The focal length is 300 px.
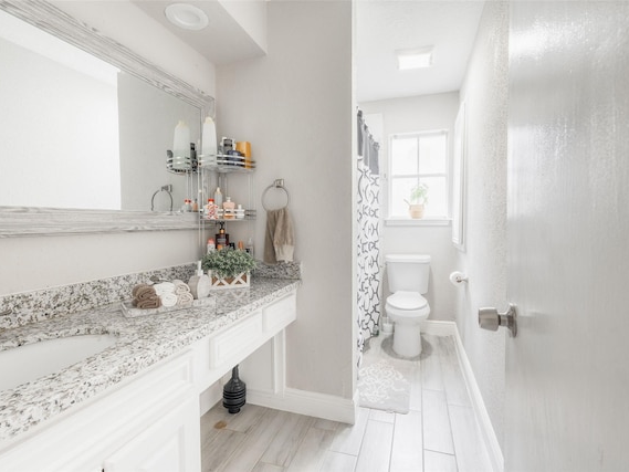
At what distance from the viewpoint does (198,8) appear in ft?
4.85

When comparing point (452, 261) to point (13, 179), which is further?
point (452, 261)

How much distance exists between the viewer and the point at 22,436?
0.58 metres

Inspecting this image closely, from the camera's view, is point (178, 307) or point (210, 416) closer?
point (178, 307)

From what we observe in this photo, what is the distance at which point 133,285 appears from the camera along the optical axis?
1.43 metres

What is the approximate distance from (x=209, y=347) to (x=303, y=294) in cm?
77

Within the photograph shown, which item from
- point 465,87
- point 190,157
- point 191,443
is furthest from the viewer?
point 465,87

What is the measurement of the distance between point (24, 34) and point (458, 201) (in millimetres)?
2706

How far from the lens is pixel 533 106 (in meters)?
0.55

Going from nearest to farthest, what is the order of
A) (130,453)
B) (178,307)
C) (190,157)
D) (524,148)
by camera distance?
(524,148) < (130,453) < (178,307) < (190,157)

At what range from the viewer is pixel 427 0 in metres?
1.81

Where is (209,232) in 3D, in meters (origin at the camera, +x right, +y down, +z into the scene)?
(-0.66, -0.02, 1.94)

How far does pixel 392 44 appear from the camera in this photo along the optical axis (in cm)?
224

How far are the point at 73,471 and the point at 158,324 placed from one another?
1.45 ft

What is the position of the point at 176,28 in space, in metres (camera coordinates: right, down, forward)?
(-0.72, -1.09, 1.61)

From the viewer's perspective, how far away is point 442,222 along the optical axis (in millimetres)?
3051

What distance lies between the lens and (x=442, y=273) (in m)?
3.06

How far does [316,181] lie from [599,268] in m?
1.52

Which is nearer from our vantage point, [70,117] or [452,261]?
[70,117]

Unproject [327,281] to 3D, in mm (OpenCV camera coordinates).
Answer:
(81, 270, 1794)

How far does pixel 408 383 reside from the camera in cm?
217

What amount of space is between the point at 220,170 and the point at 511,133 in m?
1.61

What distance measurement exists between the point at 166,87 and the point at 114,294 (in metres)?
1.07
